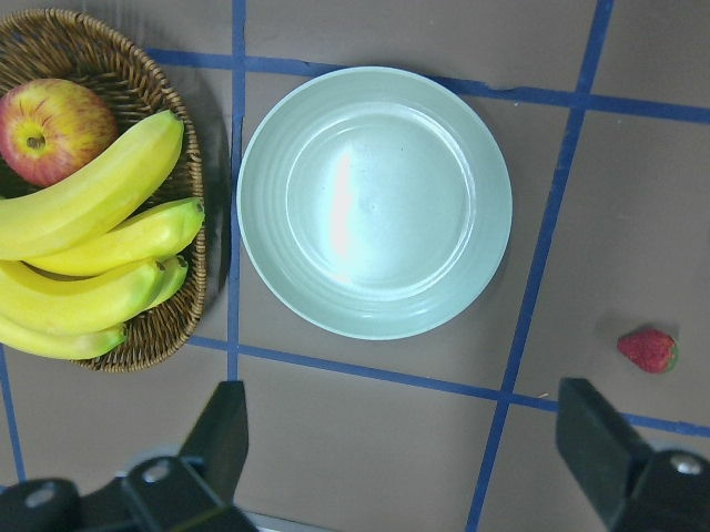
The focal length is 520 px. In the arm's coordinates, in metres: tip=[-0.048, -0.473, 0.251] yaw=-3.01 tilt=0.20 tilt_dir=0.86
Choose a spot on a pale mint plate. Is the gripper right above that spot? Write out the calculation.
Pale mint plate: pixel (375, 204)
Going straight down, the gripper lands at: (433, 212)
Error right in the image ≈ -0.043 m
Error up in the image ≈ 0.005 m
Image right, in the arm's axes = (cos(yaw), sin(yaw)) = (cos(-3.01), sin(-3.01)) = (-0.991, -0.131)
Image up, in the arm's axes = (-sin(yaw), cos(yaw)) = (0.131, -0.991)
Move = error right · image right + error up · image up = -0.043 · (-0.991, -0.131) + 0.005 · (0.131, -0.991) = (0.043, 0.001) m
Target = tip + move = (-0.048, -0.473) + (0.043, 0.001) = (-0.005, -0.472) m
Distance to move = √(0.043² + 0.001²) = 0.043 m
Lined up (within 0.02 m)? 0.043 ≥ 0.02, so no
